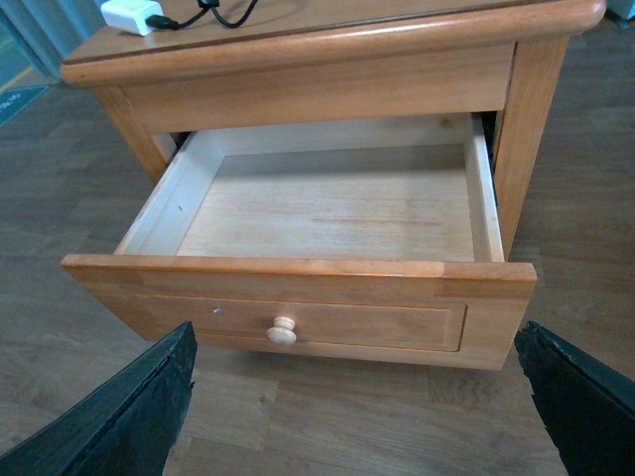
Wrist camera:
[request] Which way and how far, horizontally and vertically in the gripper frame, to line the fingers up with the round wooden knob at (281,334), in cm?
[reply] 3.9 cm to the left, 15.9 cm down.
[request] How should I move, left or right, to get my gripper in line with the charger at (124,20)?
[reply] Left.
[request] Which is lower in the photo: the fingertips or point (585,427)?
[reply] Point (585,427).
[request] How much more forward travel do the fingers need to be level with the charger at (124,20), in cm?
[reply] Approx. 37.0 cm.
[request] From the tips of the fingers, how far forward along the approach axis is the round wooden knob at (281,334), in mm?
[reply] Approx. 168 mm.
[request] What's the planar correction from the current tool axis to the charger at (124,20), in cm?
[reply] 20.2 cm to the left, 6.7 cm up.
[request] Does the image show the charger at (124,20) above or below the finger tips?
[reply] Above.
